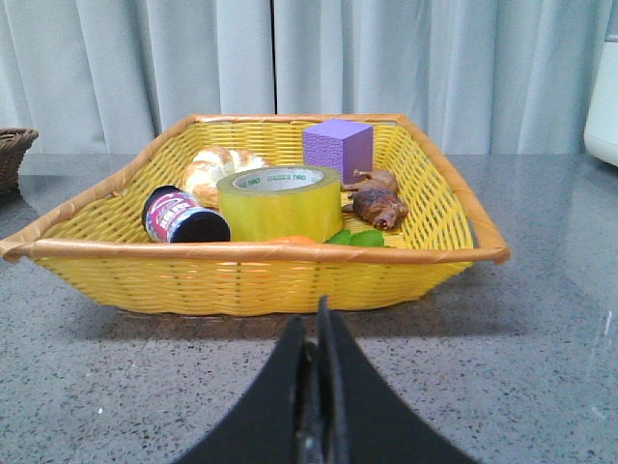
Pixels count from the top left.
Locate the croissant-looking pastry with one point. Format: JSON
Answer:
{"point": [214, 168]}
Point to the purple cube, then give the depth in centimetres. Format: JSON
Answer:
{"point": [339, 148], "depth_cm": 51.5}
